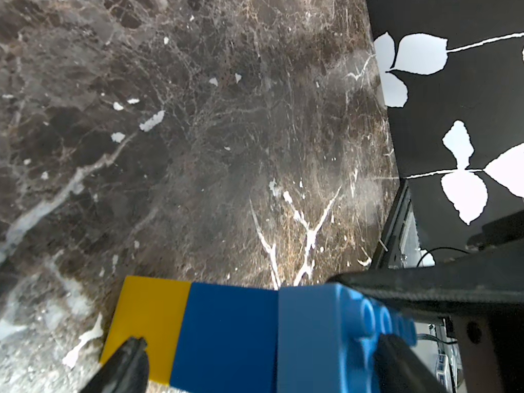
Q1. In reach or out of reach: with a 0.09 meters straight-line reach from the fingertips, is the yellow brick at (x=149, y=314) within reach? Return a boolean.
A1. true

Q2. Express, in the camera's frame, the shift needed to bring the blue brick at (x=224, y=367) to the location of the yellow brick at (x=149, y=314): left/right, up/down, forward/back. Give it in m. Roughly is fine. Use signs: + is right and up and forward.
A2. -0.03, +0.00, +0.02

